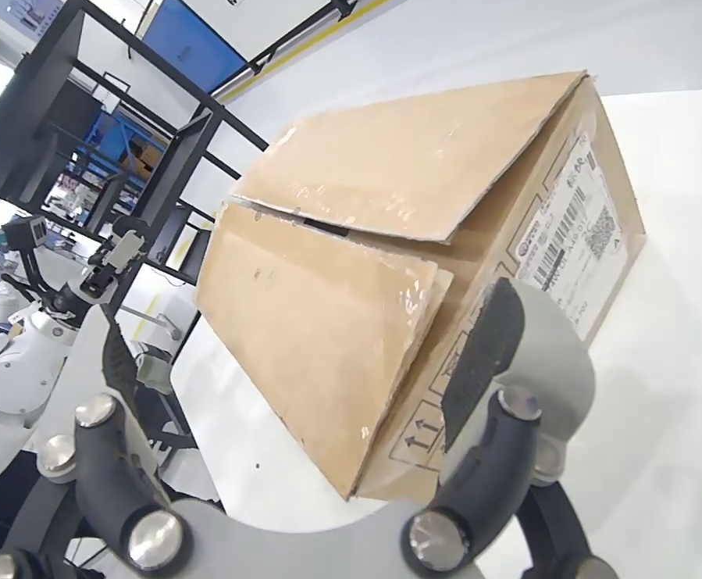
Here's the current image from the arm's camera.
Query: How far away from the viewer does the box seen at (372, 205) sit? Tell me briefly.
Result: Roughly 9.3 in.
Query: How far is pixel (164, 205) from me, looking through this camera? Answer in a sentence.
Result: Its depth is about 31.2 in.
Query: Camera distance of pixel (293, 298)? Answer in a sentence.
Result: It's about 10.6 in away.
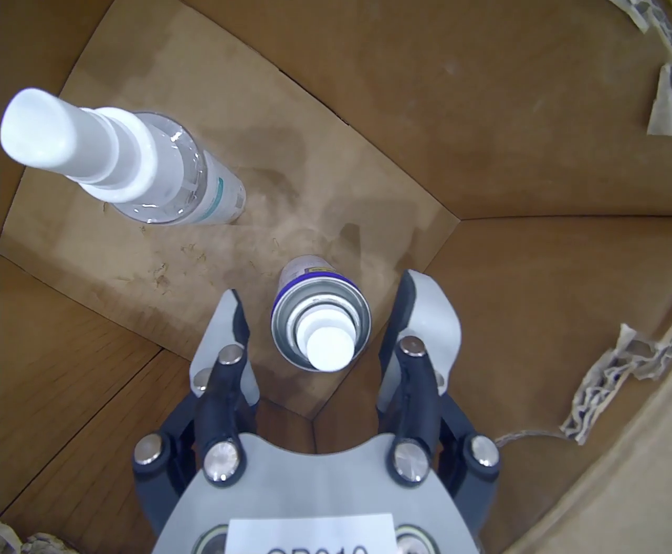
Query: How far away from the viewer does the standing spray can seen at (320, 322) sit? Tell me briefly.
Result: Roughly 3.7 in.
Query: How far is pixel (536, 386) from me, looking through this camera? Answer in a sentence.
Result: Its depth is about 3.9 in.
Query: Camera distance of the box seen at (526, 131)? Answer in a sentence.
Result: It's about 3.4 in away.
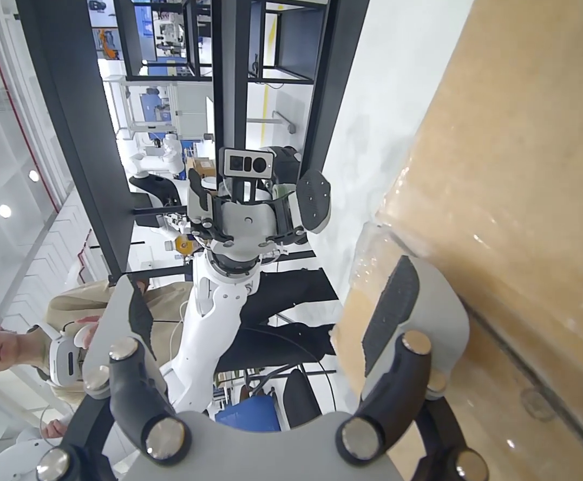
Query: How far away from the viewer does pixel (246, 24) sit? Tell me briefly.
Result: Roughly 17.6 in.
Query: How far is the box seen at (521, 179) from me, looking through this camera? Answer in a sentence.
Result: Its depth is about 3.1 in.
Query: Camera distance of pixel (392, 44)? Answer in a sentence.
Result: It's about 13.0 in away.
